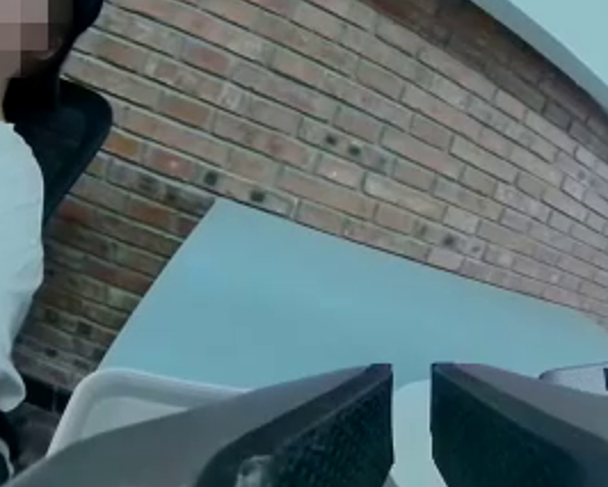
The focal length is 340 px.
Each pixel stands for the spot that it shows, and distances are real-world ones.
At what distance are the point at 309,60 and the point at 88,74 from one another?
49.5 cm

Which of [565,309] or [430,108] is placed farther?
[565,309]

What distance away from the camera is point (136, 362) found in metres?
0.264

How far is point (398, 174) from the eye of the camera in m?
0.811

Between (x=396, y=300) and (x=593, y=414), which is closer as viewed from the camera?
(x=593, y=414)

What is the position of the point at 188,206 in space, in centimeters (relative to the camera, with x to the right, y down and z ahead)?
(-26.2, -7.8, 79.6)

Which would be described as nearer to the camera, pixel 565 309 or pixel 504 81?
pixel 504 81

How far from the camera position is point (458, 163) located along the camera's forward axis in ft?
2.666

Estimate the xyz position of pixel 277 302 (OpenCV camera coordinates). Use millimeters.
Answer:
(-33, 73, 441)

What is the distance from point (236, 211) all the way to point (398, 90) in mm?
464

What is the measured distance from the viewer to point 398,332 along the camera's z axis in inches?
18.42

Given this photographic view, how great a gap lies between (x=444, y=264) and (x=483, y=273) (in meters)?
0.143

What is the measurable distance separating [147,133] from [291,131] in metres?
0.317

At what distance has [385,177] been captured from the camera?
80.9cm

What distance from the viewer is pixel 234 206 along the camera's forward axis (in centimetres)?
76.1

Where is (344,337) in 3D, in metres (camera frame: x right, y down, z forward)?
(0.045, 0.113, 0.413)

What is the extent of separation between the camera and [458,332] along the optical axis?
53.0 cm

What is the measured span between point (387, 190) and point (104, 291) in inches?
28.82

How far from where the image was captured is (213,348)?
12.52 inches

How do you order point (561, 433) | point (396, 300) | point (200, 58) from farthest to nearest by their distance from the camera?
point (200, 58)
point (396, 300)
point (561, 433)

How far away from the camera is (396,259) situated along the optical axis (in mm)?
839

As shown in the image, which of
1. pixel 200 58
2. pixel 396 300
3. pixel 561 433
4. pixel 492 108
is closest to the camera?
pixel 561 433

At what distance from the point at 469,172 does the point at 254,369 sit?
760 mm
